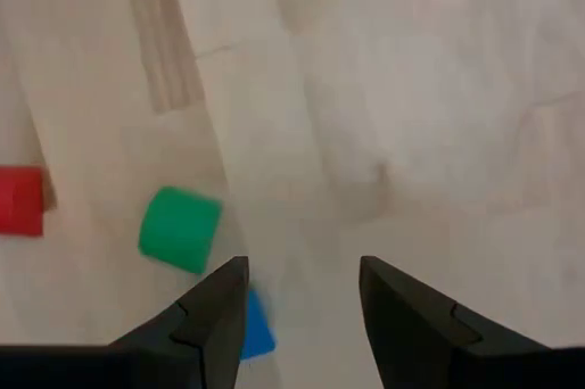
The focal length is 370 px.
Which side of centre, left or right, is the only one the red block at (0,192) is present in? Answer: left
If a plan requires the red block at (0,192) to be right of the gripper in the camera view, is that requirement met? Answer: no
If the photo were flipped horizontally, which side would the green block at (182,214) be on, right or left? Answer: right
Within the frame, could more equal-width items be lined up side by side to the right of the green block at (182,214) than to its left? Answer: yes
